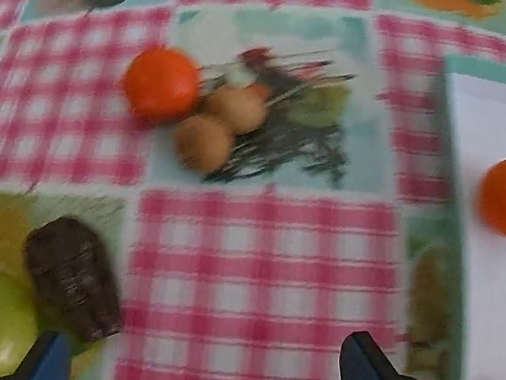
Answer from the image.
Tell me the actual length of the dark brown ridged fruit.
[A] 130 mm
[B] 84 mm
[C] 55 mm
C
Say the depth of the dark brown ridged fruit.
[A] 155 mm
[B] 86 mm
A
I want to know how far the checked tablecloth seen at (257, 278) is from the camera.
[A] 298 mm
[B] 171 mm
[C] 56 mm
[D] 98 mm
B
